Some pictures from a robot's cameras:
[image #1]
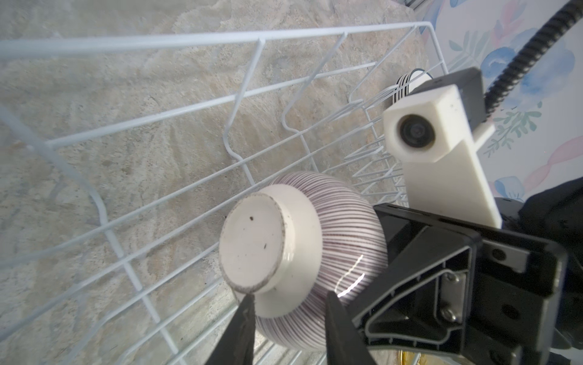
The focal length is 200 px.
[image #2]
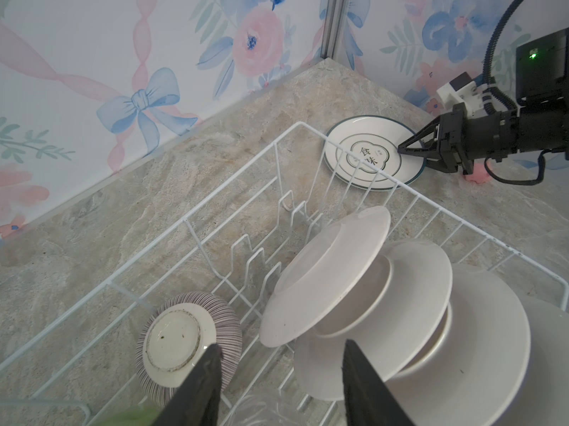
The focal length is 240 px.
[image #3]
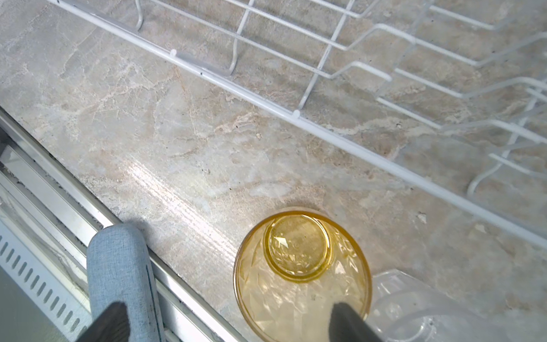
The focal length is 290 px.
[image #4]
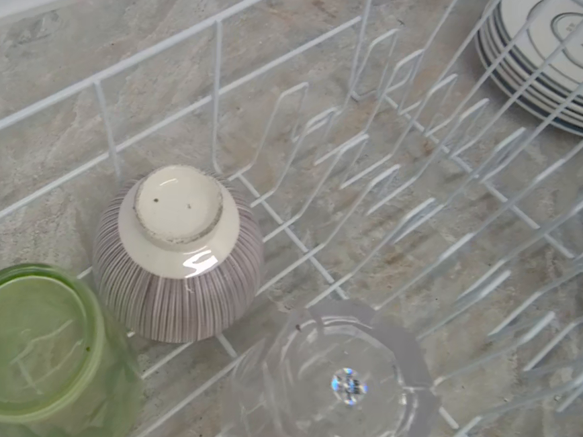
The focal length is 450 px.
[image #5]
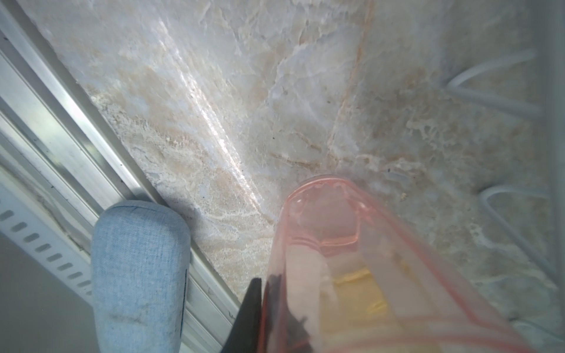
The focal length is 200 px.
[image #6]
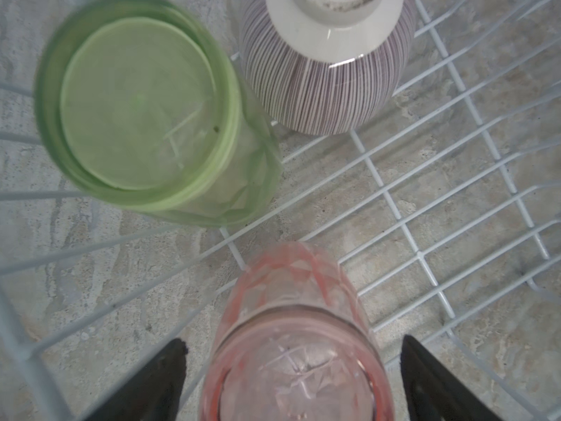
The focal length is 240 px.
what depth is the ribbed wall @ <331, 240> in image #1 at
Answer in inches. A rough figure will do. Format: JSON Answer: {"estimate_in": 4}
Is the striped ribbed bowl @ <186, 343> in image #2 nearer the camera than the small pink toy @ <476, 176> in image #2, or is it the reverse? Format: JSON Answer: {"estimate": "striped ribbed bowl"}
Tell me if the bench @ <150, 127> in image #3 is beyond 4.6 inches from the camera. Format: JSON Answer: {"estimate": true}
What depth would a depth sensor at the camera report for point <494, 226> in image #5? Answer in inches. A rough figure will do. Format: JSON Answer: {"estimate_in": 5}
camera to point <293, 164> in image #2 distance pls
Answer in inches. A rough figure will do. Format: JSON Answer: {"estimate_in": 18}
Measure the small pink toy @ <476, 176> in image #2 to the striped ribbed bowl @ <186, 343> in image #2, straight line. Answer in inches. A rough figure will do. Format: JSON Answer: {"estimate_in": 20}
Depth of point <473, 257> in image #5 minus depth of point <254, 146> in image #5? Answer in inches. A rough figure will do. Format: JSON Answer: {"estimate_in": 1}
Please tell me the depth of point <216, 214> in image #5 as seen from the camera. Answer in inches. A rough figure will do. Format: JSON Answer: {"estimate_in": 6}
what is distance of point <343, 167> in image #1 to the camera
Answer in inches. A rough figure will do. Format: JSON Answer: {"estimate_in": 12}
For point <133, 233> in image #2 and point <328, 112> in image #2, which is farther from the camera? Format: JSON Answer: {"estimate": "point <328, 112> in image #2"}
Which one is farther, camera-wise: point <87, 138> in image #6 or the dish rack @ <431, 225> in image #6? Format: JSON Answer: {"estimate": "dish rack @ <431, 225> in image #6"}
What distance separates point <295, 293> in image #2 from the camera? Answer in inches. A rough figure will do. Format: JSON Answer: {"estimate_in": 8}
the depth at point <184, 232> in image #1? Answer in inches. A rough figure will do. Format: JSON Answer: {"estimate_in": 7}
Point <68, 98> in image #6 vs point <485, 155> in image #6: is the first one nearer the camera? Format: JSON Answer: {"estimate": true}
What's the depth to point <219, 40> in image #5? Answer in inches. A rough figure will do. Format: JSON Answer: {"estimate_in": 4}
